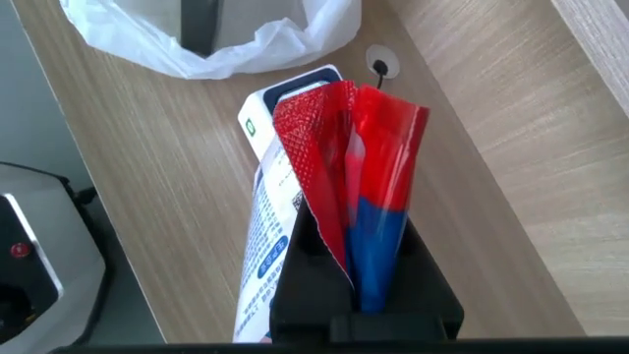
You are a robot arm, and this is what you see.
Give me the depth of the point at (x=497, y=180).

approximately 45.5cm

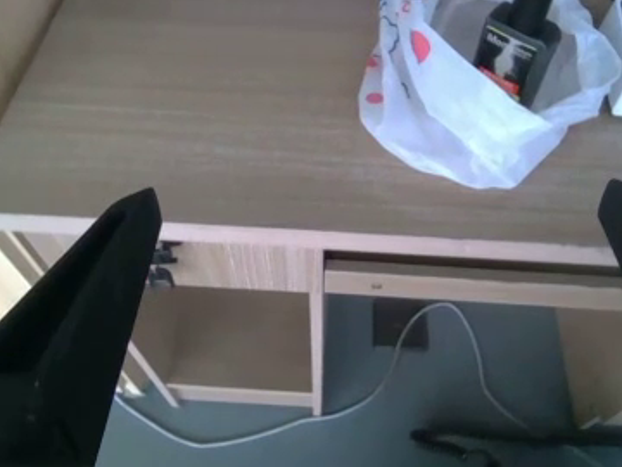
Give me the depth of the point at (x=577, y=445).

approximately 104.3cm

